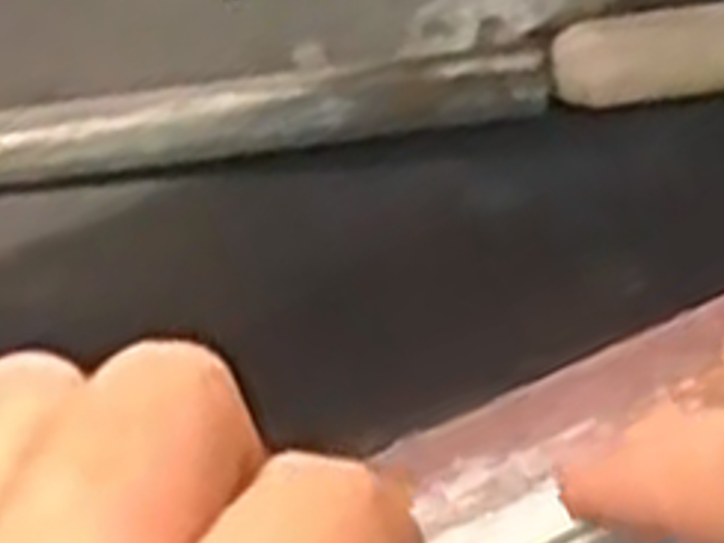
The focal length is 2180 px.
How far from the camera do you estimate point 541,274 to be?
38.7cm

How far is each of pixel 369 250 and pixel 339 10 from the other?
0.057 metres

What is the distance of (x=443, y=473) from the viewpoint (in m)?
0.356

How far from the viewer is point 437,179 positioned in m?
0.397

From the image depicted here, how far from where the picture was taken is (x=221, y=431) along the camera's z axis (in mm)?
299

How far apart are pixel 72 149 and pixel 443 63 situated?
0.070 metres

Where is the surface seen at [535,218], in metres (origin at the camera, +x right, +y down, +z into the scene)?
(0.031, -0.010, 0.391)

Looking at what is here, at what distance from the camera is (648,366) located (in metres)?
0.359

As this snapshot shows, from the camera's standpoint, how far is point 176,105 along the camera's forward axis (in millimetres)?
411

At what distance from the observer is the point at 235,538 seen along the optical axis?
0.914ft

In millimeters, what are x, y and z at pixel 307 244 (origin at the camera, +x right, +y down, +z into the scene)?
(-10, -5, 394)

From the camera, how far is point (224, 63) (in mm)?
424

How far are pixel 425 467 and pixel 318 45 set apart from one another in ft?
0.327

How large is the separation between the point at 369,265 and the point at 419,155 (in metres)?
0.024

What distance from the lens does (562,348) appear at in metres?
0.381

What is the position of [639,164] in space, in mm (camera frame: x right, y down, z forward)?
(50, -19, 394)

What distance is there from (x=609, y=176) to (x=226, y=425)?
11.8 cm
